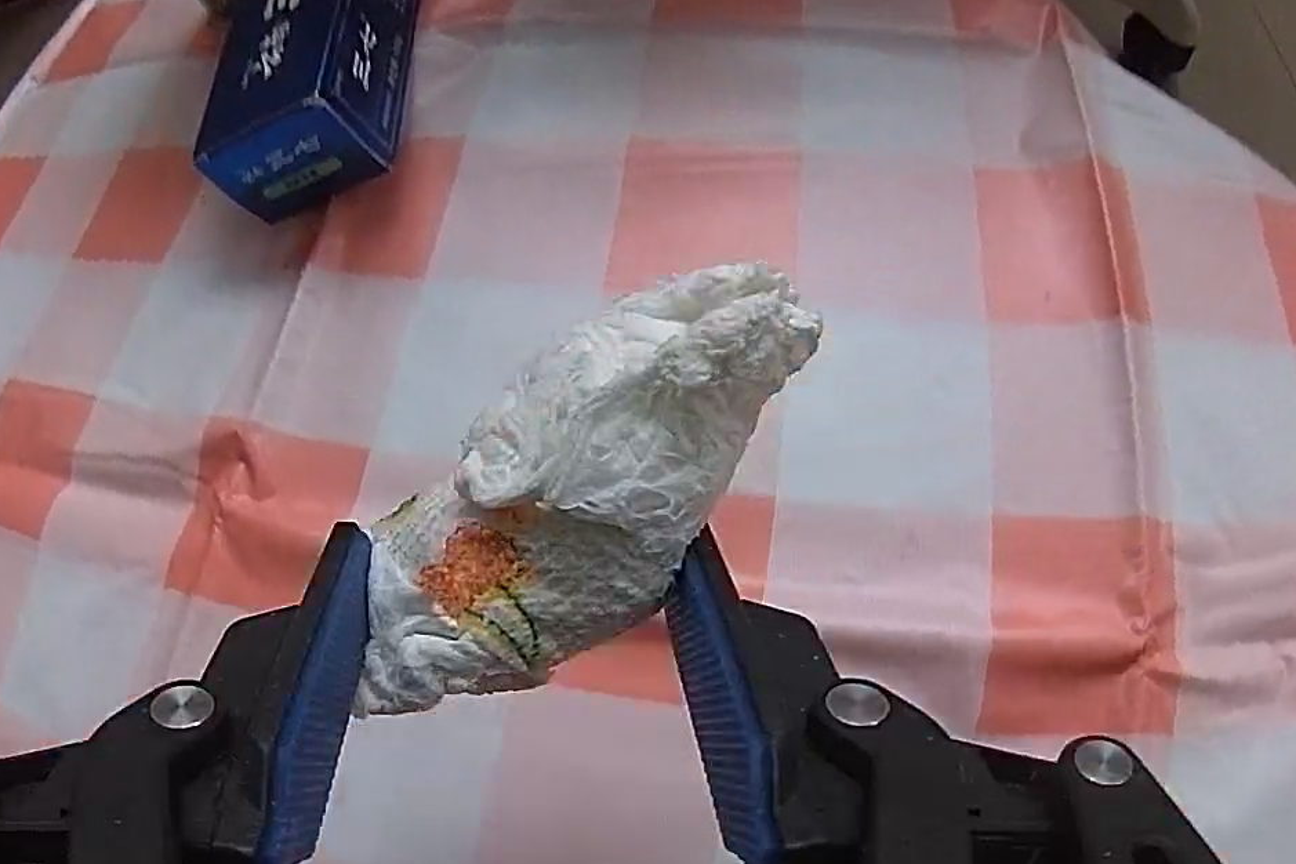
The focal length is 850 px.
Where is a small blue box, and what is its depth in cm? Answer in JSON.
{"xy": [313, 68], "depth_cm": 25.2}
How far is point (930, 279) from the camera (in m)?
0.22
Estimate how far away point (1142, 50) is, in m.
0.54
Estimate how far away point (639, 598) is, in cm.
10.2
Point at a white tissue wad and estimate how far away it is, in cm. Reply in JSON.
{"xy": [574, 504], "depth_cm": 9.8}
